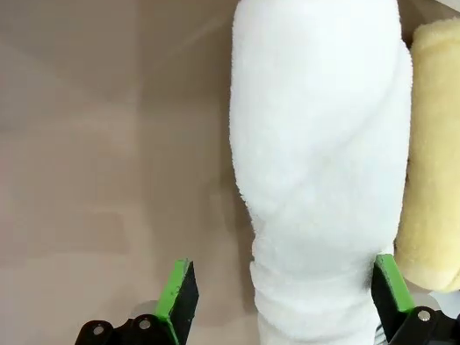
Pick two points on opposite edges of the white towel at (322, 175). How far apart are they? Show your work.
Actual span ≈ 8.1 cm
Edges: (234, 172), (405, 178)
Span in the image = √((405 − 234)² + (178 − 172)²) = 171 px
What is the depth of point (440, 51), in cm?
18.0
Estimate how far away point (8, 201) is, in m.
0.120
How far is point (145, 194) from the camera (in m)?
0.158
